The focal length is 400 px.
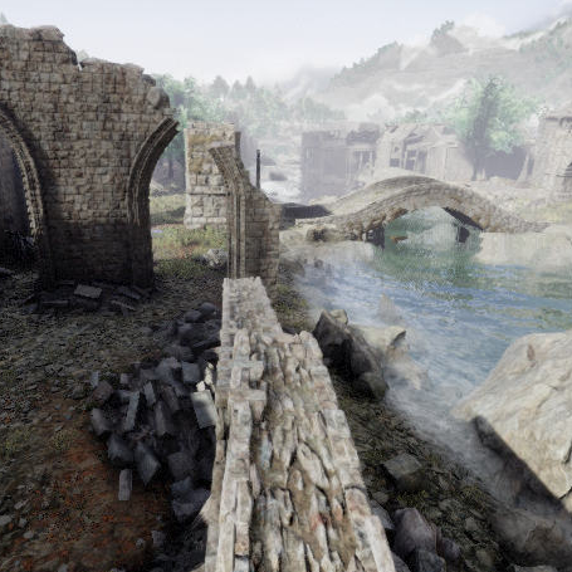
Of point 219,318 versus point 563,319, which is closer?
point 219,318

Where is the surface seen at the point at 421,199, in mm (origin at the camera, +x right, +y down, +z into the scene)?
(9508, -6145, 27432)

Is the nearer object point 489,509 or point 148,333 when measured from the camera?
point 489,509

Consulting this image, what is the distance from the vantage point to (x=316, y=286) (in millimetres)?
19101

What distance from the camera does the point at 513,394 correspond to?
9.62 metres

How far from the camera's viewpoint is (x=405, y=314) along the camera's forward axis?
16.3 metres

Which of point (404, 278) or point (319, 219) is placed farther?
point (319, 219)

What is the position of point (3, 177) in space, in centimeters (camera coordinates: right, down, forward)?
(-1305, -507, 1848)

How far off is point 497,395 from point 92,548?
880cm

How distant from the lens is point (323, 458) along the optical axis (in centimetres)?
277

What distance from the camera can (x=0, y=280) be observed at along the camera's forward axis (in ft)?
47.7

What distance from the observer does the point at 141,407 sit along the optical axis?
24.7 ft

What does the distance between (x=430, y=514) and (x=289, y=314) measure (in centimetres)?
845

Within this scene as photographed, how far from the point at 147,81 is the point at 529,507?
44.5 ft

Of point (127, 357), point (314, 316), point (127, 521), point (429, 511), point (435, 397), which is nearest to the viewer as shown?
point (127, 521)

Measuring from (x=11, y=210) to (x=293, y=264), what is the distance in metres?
13.9

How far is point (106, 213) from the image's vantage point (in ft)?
40.6

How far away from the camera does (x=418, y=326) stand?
16584 millimetres

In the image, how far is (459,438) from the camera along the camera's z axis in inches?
373

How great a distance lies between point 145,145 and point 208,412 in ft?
26.8

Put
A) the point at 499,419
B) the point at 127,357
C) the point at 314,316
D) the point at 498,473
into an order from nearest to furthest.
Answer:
the point at 498,473 < the point at 499,419 < the point at 127,357 < the point at 314,316

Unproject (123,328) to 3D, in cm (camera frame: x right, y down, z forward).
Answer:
(-437, 110, 1113)

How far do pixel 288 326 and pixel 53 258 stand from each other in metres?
7.66
